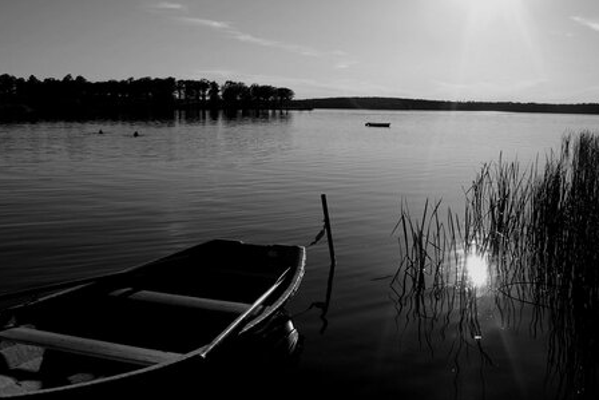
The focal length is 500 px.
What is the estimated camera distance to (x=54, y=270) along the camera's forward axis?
12302 mm

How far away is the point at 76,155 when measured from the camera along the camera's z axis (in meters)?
37.9

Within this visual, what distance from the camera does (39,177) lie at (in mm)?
27422

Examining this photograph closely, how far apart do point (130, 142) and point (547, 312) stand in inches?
1888

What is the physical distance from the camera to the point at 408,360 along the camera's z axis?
801 cm

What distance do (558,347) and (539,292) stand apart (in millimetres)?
2213

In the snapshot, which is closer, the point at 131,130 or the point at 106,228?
the point at 106,228

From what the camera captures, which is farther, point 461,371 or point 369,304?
point 369,304

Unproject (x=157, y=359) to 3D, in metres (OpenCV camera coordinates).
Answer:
(-1.52, 1.70, 5.50)

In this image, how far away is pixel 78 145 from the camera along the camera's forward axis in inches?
1822

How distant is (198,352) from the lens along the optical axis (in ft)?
17.7

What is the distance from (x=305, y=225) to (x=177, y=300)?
10.3 m

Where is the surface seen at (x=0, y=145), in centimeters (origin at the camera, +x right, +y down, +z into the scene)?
(-2537, -468, 4400)

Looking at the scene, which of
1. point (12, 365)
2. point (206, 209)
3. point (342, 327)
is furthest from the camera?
point (206, 209)

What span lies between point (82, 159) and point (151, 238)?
75.6 ft

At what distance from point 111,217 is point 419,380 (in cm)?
1394

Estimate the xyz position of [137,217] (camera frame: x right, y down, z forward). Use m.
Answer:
(-5.83, 0.62, 18.44)

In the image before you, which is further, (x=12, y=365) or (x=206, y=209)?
(x=206, y=209)

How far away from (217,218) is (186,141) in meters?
37.9

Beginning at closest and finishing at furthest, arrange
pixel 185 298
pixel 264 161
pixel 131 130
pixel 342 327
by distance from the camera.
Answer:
pixel 185 298, pixel 342 327, pixel 264 161, pixel 131 130

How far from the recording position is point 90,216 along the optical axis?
60.3 ft

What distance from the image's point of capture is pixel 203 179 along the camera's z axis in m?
27.9

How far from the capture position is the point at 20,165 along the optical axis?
105 feet
